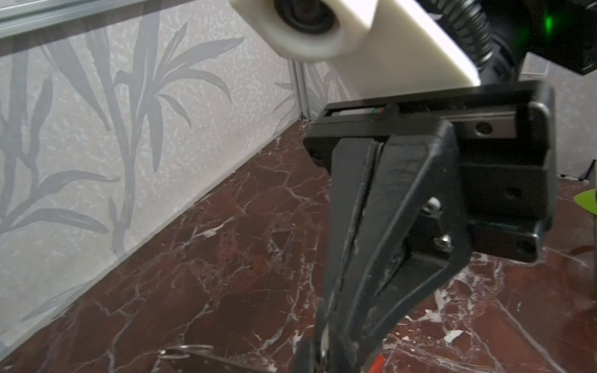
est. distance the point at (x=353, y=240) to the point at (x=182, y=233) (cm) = 59.4
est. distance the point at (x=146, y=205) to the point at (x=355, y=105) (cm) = 62.8
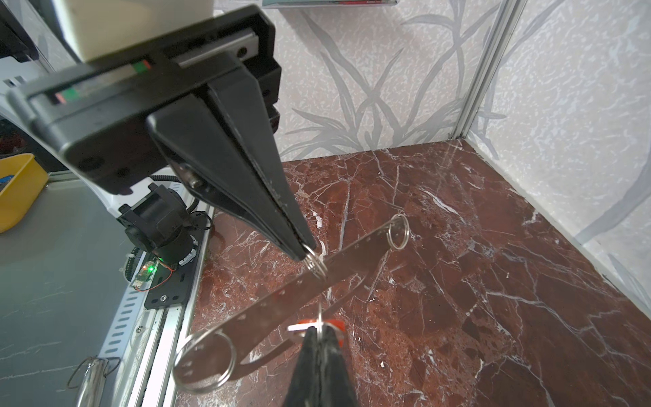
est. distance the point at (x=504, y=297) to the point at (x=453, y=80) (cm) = 52.7
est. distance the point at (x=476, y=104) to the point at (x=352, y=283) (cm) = 61.1
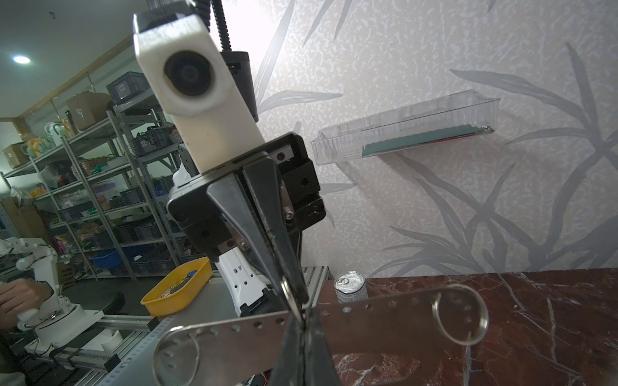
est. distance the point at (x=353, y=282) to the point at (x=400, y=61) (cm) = 50.0
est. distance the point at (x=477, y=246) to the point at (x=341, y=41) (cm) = 60.0
